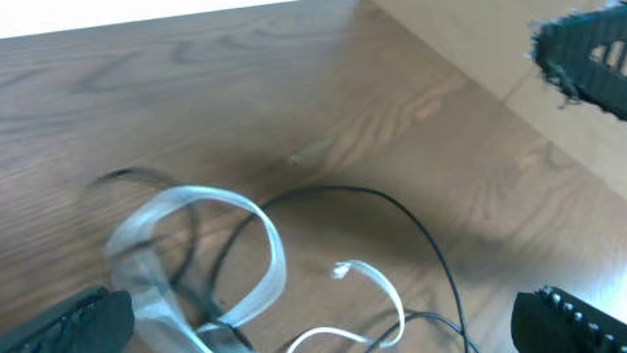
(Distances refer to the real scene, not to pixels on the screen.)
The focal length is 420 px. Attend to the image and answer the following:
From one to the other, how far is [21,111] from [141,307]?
0.24m

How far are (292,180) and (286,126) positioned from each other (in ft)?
0.31

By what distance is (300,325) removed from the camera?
0.39 meters

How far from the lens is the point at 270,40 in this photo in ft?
2.26

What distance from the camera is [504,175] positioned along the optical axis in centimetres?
68.4

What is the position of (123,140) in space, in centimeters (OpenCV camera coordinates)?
(-20.1, -3.9, 44.8)

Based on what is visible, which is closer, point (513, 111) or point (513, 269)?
point (513, 269)

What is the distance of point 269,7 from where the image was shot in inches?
29.90

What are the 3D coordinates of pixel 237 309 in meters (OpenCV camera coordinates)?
(-0.067, 0.117, 0.375)

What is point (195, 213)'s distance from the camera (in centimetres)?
42.3

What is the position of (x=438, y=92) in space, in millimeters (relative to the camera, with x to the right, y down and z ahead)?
(239, -160, 789)

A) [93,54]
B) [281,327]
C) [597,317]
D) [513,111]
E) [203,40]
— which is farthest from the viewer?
[513,111]

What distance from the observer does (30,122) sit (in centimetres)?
42.1

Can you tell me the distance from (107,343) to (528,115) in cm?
90.8

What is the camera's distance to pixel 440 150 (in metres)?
0.66

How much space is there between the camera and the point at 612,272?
0.62 meters

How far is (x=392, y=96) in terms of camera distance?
0.71m

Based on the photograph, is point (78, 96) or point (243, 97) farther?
point (243, 97)

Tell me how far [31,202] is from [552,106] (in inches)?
33.56

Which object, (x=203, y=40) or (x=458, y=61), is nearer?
(x=203, y=40)

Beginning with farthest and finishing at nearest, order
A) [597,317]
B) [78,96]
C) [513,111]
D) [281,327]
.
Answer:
[513,111]
[78,96]
[281,327]
[597,317]

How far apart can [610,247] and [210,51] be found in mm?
697

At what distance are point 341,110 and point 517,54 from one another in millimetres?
424
